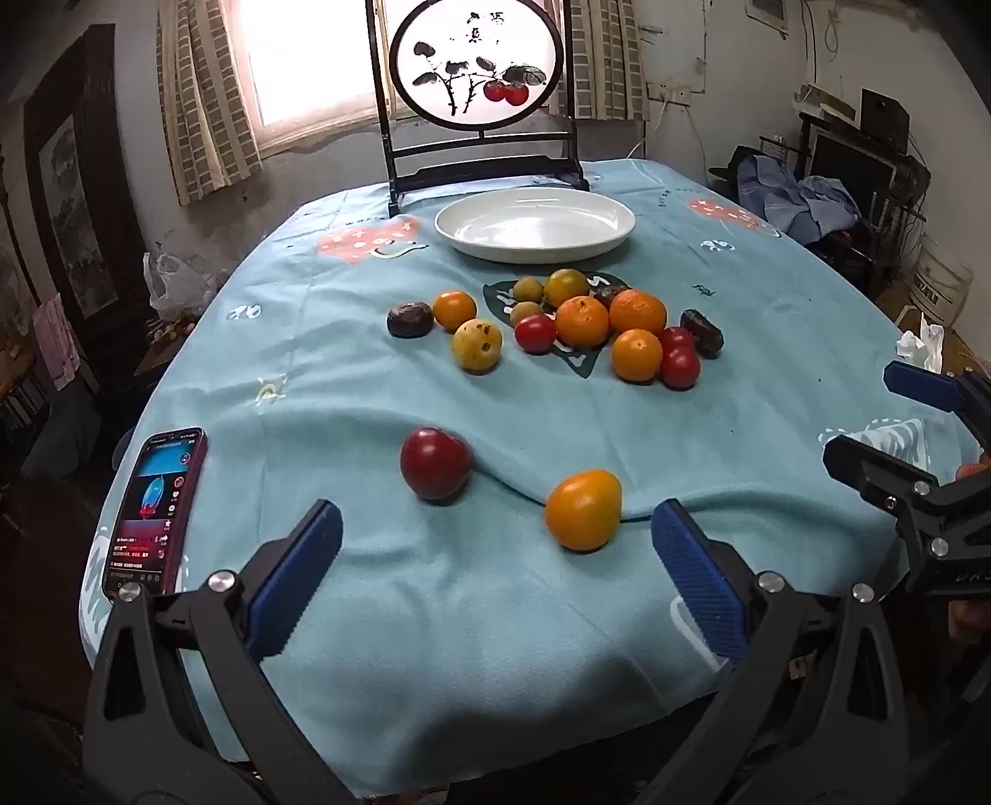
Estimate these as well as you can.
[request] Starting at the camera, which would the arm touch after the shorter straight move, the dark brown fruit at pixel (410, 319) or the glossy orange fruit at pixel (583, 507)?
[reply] The glossy orange fruit
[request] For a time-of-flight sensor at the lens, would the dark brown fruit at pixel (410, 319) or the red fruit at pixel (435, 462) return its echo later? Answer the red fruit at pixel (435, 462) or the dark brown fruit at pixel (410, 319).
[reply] The dark brown fruit
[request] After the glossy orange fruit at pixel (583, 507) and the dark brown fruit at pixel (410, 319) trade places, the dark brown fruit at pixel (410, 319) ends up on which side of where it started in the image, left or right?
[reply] Right
